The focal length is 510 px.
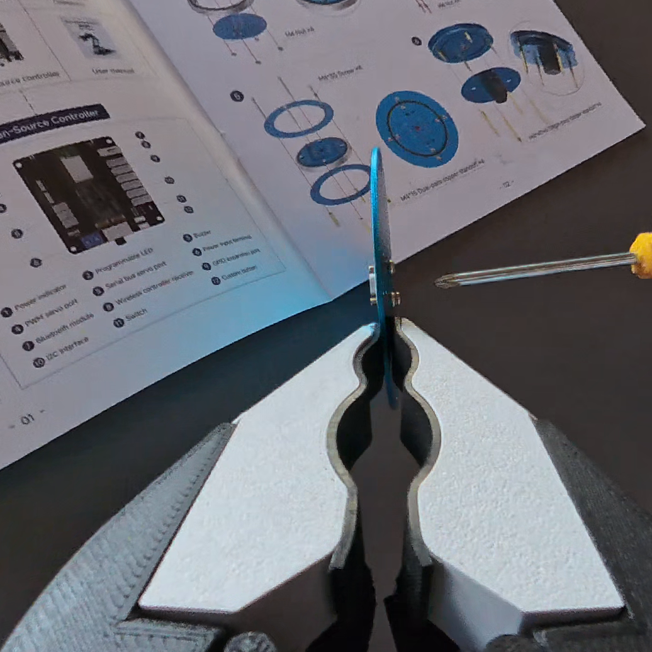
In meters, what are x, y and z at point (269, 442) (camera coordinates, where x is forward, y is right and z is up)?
(0.092, -0.009, -0.022)

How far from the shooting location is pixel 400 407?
17.9 cm

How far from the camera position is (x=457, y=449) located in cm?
8.5

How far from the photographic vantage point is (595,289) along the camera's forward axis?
22.5 centimetres

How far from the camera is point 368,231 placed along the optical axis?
0.691 ft

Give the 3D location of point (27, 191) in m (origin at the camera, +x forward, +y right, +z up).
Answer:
(0.175, -0.089, 0.039)

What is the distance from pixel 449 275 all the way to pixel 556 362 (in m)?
0.060

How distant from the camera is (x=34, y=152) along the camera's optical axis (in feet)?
0.588

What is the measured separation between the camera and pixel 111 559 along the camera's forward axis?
0.073 m

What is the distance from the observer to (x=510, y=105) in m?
0.252

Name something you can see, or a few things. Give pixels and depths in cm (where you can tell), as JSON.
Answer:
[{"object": "thin blue round plate", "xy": [380, 252], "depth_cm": 12.5}, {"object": "dark table", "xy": [639, 488]}, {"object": "open instruction booklet", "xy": [116, 95], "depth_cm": 19.6}]

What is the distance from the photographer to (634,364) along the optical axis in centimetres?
21.5

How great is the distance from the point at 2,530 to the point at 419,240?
173mm
